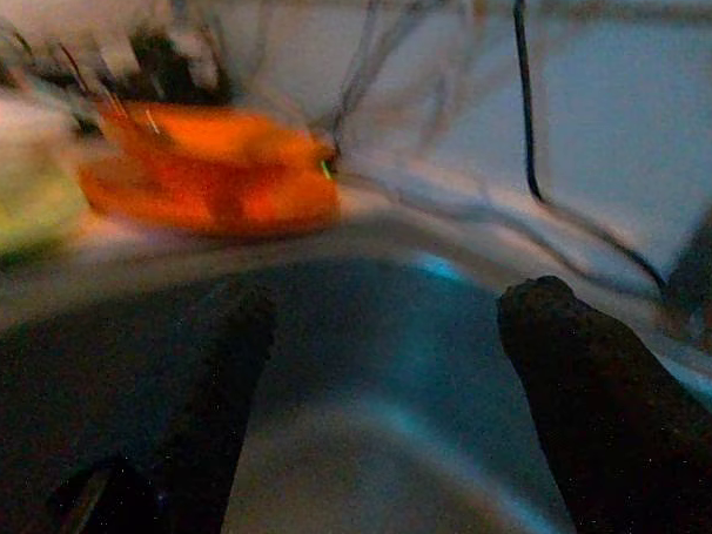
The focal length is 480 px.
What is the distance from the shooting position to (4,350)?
0.23 m

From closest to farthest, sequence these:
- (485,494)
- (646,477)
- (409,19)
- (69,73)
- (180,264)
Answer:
1. (646,477)
2. (180,264)
3. (485,494)
4. (409,19)
5. (69,73)

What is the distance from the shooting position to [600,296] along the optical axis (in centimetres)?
35.3

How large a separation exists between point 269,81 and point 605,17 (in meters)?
0.46

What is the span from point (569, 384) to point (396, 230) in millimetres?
359

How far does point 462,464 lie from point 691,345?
18.9 cm

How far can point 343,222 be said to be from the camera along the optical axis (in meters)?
0.43

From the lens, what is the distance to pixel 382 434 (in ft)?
1.35

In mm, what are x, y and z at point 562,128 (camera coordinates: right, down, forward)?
(168, -113, 378)

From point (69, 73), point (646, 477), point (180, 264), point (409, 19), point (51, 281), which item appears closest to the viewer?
point (646, 477)

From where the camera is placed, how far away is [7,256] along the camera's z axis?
26.0 cm

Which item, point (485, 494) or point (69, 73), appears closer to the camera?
point (485, 494)

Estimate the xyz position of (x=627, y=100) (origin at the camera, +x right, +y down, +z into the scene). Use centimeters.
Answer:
(20.0, -12.3, 33.9)

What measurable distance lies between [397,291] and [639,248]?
18.8 cm

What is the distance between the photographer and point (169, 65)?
2.262 ft

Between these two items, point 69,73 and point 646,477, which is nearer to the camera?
point 646,477

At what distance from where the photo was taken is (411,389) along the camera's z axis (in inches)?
16.01

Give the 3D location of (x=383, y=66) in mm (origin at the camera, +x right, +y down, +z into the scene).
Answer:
(29, -216, 501)

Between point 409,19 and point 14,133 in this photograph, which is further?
point 409,19

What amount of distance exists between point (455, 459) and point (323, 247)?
0.20m

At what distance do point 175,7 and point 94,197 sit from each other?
0.64m

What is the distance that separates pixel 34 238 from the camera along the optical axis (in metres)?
0.28

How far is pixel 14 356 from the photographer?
9.13 inches
